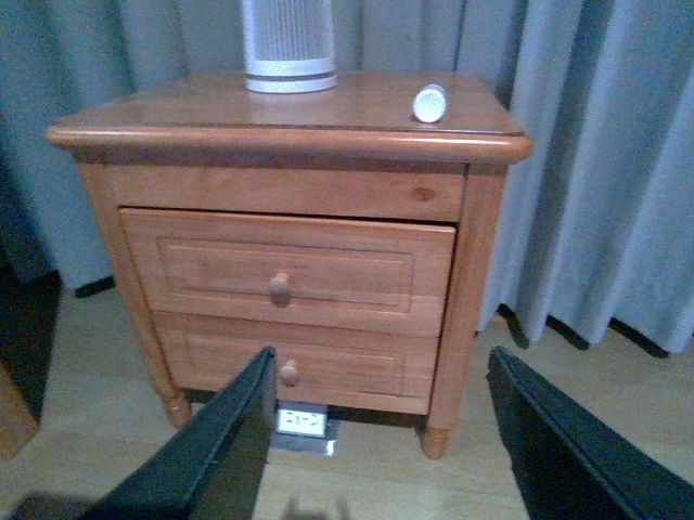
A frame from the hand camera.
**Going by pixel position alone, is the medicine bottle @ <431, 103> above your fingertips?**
Yes.

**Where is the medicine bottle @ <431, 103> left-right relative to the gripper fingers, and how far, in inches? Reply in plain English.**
Measured left/right from the fingertips, the medicine bottle @ <431, 103> sits 2.8 inches to the right.

